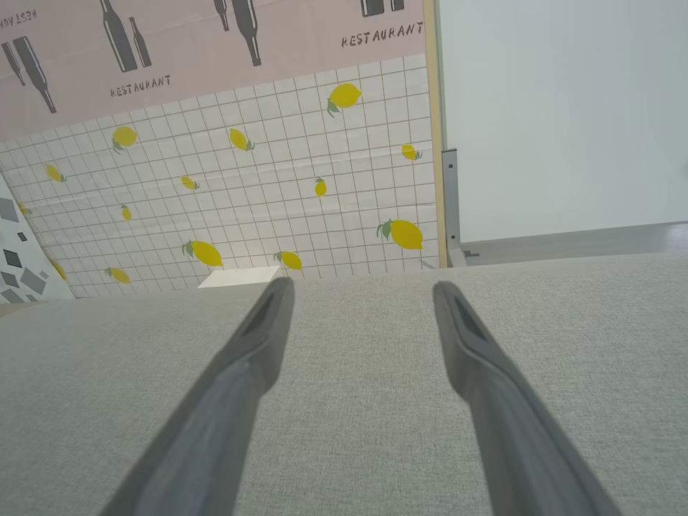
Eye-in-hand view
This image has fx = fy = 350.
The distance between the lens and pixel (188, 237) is 100 centimetres.
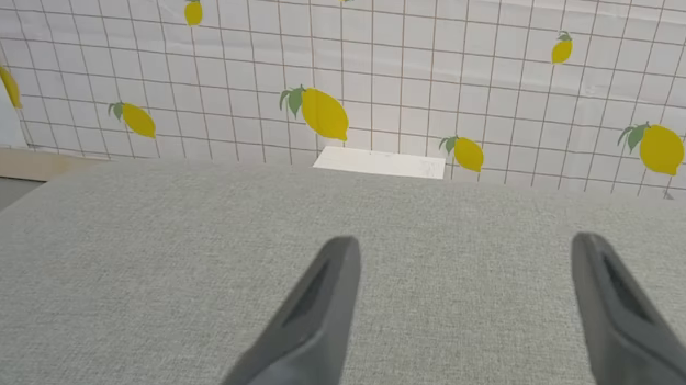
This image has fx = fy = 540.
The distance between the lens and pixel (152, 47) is 96 centimetres.
